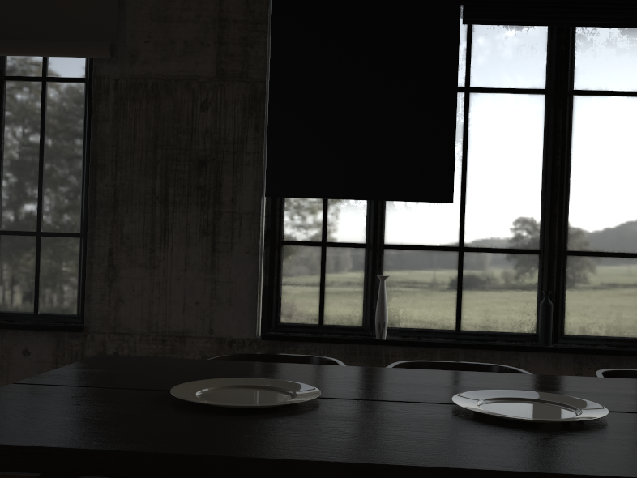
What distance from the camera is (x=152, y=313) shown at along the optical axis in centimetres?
471

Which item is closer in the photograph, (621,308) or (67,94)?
(621,308)

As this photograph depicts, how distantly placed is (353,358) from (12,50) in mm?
2927

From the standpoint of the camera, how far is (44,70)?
16.2 feet

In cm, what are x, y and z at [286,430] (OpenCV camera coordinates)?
(-9, 56, 207)

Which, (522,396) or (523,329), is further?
(523,329)

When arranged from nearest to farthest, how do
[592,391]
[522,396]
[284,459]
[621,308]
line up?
[284,459]
[522,396]
[592,391]
[621,308]

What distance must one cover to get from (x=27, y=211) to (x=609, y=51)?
397cm

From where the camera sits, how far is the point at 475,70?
466 cm

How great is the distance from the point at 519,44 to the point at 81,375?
3.37 meters

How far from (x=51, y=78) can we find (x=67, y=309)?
61.0 inches

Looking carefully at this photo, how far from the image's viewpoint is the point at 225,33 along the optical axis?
4722mm

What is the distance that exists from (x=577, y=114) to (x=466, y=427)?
304 cm

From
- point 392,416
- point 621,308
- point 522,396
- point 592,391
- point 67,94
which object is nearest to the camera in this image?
point 392,416

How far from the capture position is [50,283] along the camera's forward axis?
4.89 metres

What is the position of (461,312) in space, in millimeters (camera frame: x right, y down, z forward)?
(931, 477, 4625)

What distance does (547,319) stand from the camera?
4.43 metres

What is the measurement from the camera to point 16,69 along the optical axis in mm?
4956

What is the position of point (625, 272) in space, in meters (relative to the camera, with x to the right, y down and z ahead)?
(1.97, 0.22, 4.53)

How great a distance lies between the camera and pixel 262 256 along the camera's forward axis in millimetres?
4754

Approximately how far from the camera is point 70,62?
16.1ft

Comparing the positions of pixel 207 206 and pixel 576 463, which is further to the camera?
pixel 207 206

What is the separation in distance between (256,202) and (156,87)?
0.99 meters
